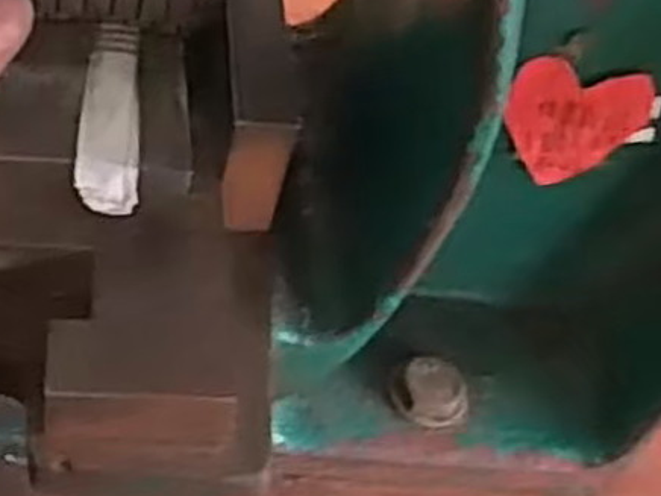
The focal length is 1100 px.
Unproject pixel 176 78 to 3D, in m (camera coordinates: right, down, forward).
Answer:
(-0.040, -0.044, 0.283)

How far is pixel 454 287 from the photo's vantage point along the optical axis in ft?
1.215

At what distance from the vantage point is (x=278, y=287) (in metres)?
0.289

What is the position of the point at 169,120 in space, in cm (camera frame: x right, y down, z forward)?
(-4.0, -3.2, 27.3)

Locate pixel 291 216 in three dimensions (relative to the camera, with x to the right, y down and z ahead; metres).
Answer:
(-0.011, -0.009, 0.310)

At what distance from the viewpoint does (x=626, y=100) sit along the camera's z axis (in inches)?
12.17

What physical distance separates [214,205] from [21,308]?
0.054 meters

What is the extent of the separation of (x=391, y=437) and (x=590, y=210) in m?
0.091

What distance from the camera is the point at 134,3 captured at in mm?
283

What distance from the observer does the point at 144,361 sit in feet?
0.824

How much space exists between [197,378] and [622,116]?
0.454ft

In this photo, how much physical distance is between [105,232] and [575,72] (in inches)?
5.11

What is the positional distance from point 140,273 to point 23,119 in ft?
0.155

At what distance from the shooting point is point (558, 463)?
0.352 meters

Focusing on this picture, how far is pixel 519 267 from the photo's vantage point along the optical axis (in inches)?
14.31

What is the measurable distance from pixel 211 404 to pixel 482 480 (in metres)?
0.124

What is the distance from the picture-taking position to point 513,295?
36.6 cm

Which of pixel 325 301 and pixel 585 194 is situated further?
pixel 585 194

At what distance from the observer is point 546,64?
298 millimetres
